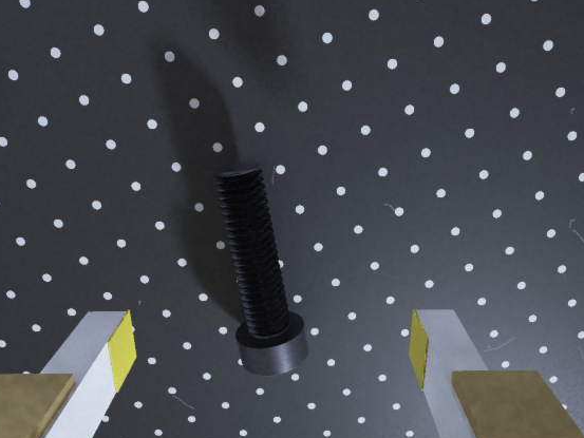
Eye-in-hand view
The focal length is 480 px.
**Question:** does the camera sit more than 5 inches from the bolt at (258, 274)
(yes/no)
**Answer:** Yes

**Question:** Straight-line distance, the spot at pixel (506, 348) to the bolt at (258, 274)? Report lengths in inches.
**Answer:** 5.2

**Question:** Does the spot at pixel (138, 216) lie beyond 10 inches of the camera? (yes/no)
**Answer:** No

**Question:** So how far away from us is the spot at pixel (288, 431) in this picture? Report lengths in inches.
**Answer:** 9.9

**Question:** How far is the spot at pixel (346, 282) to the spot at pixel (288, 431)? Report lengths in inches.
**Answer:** 3.6

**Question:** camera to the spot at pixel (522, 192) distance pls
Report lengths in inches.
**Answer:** 8.3

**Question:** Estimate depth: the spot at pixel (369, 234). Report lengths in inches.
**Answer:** 8.6

